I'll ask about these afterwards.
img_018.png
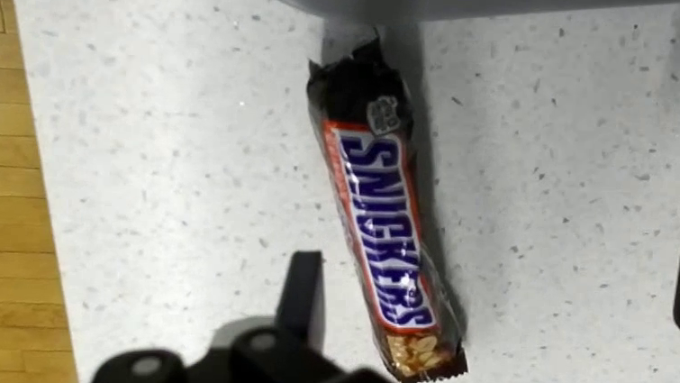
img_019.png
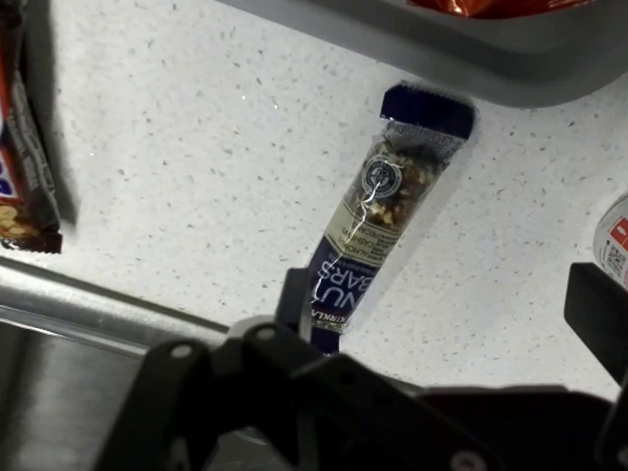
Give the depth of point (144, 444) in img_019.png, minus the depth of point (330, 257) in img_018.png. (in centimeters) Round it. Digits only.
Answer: -16
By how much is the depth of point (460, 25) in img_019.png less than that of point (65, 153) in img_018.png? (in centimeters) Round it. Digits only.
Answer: 3
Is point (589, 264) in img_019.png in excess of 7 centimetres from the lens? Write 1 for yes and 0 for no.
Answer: 1
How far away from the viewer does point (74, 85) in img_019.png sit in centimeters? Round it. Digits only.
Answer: 22
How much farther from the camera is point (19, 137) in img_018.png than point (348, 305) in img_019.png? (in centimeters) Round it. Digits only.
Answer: 91
